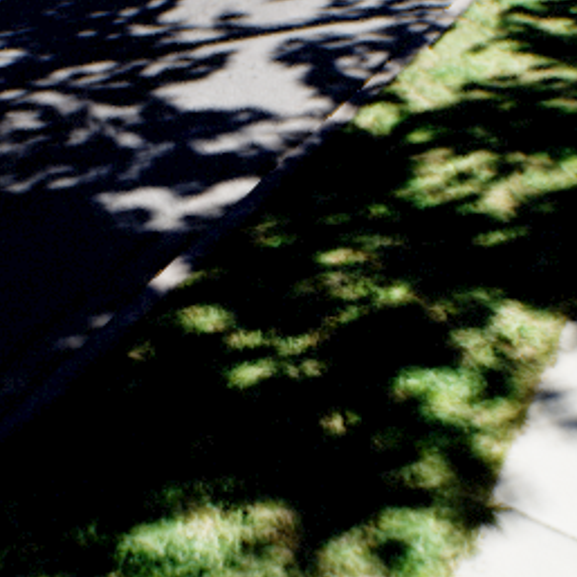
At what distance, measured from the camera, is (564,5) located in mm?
7002

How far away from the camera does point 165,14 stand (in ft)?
24.2

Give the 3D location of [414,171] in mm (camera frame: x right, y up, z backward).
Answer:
(823, 776, -4883)

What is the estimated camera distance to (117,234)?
15.1 feet

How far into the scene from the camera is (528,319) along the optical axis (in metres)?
3.81

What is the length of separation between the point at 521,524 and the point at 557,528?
137 mm

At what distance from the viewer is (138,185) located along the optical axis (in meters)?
5.02

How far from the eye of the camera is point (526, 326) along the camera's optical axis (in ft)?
12.4

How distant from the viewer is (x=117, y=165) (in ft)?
17.1

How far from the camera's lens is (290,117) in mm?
5713

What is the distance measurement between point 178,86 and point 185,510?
13.7 ft

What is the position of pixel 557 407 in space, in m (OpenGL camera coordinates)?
(1.23, -0.55, -3.38)

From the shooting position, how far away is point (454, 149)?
5.09 metres

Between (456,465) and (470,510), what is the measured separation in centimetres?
22

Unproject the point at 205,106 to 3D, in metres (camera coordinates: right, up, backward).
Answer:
(-0.70, 1.48, -5.87)
